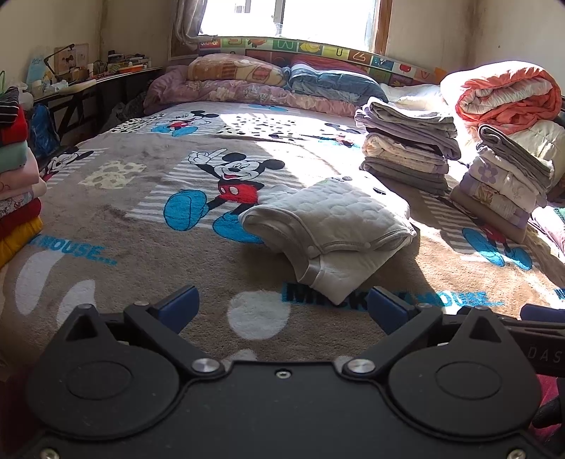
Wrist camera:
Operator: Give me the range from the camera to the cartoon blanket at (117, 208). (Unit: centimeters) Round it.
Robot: 41 centimeters.
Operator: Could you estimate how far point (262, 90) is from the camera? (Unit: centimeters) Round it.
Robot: 126 centimeters.
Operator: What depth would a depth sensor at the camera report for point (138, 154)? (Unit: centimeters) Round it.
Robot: 62 centimeters.
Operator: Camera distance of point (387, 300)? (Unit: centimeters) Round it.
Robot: 12 centimeters.
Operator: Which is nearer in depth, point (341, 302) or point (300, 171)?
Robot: Point (341, 302).
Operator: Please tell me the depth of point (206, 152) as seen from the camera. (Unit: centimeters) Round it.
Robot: 66 centimeters.
